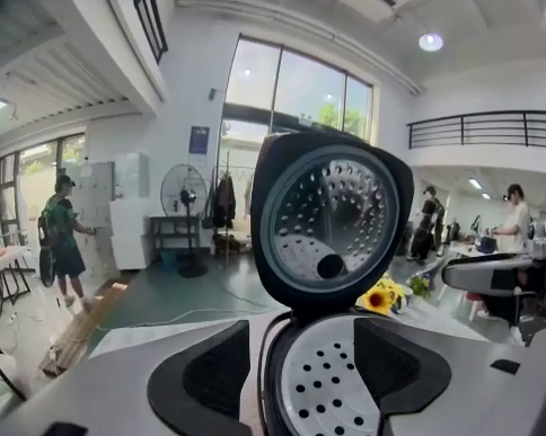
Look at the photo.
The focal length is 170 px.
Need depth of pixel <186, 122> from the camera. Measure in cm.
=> Roughly 257.1 centimetres from the viewpoint.
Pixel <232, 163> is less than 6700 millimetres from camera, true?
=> Yes
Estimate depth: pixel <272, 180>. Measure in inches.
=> 7.7 inches, roughly.
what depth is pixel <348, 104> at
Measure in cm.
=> Maybe 357.4 centimetres.
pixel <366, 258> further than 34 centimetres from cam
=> No
